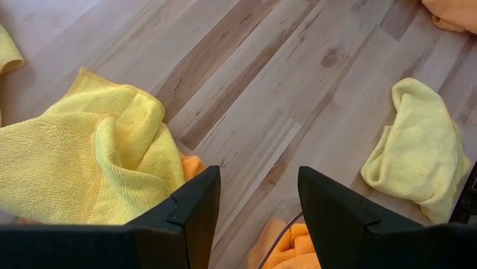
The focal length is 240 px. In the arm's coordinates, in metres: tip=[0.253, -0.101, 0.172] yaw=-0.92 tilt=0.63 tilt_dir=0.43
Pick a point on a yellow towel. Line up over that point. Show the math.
Yellow towel: pixel (416, 167)
Going straight down, the gripper lands at: (225, 192)
Offset right in the image ≈ 0.227 m
Offset up in the image ≈ 0.028 m
Image right, in the arm's axes = (cos(yaw), sin(yaw)) = (cos(-0.92), sin(-0.92)) = (0.606, -0.796)
Image up, in the arm's axes = (-sin(yaw), cos(yaw)) = (0.796, 0.606)
Move = offset right × image right + offset up × image up = 0.227 × (0.606, -0.796) + 0.028 × (0.796, 0.606) = (0.160, -0.164) m
Goal = tip + move = (0.253, -0.101) + (0.160, -0.164) = (0.413, -0.265) m
Length of the move = √(0.160² + (-0.164)²) = 0.229 m
Lined up before moving (within 0.02 m)? 0.229 ≥ 0.02, so no
